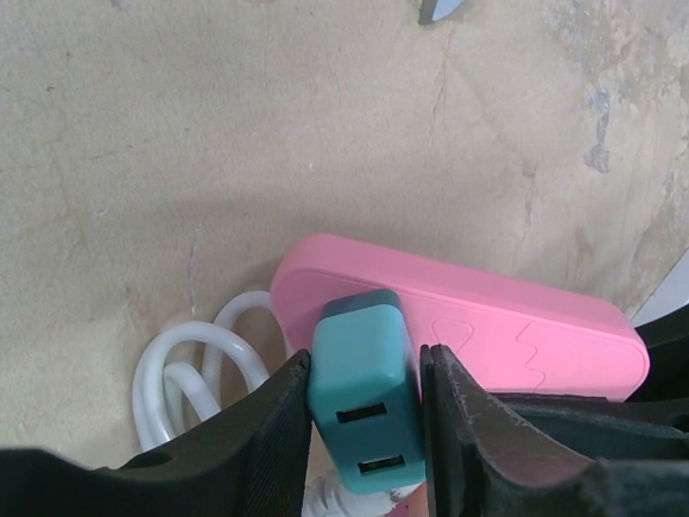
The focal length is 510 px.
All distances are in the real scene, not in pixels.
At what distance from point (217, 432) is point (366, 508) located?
127 mm

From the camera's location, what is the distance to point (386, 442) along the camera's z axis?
0.130 metres

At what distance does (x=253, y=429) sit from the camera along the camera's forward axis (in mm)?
89

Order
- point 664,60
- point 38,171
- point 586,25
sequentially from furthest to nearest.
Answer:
point 664,60, point 586,25, point 38,171

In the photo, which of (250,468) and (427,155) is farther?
(427,155)

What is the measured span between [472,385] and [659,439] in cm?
8.9

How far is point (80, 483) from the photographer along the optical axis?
0.127 ft

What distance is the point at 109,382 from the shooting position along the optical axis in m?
0.193

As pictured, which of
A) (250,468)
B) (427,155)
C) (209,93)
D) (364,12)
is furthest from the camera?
(427,155)

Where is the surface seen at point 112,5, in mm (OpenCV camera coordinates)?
(-76, -84, 179)

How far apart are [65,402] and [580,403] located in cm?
17.9

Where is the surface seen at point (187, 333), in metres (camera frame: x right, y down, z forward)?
(-0.059, 0.028, 0.200)

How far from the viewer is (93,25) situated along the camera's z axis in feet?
0.582

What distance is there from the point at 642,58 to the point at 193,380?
1.217 ft

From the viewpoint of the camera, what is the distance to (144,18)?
18.5 centimetres

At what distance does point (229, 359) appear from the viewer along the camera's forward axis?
0.216 meters

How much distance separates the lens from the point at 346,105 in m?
0.230

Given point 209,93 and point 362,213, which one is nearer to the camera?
point 209,93

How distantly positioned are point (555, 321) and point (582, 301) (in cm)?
2.3

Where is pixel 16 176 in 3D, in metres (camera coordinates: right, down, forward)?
(-0.102, -0.025, 0.172)

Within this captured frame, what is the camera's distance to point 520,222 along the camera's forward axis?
0.995 feet

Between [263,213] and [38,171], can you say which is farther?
[263,213]

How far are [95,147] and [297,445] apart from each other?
12.6cm
